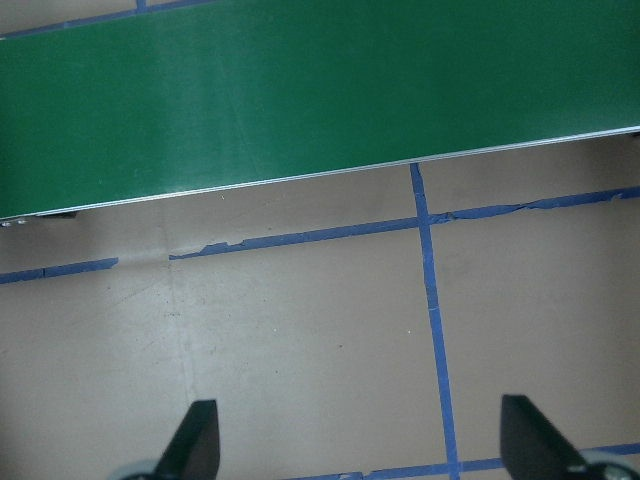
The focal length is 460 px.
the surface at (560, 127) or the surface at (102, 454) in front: The surface at (560, 127)
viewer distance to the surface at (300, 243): 45.0 centimeters
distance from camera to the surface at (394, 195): 44.4 centimeters
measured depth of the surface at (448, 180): 44.0 centimeters
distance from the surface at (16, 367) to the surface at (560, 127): 55.7 centimeters
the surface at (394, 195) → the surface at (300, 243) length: 10.2 centimeters
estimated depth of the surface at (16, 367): 47.2 centimeters
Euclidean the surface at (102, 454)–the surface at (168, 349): 12.9 centimeters
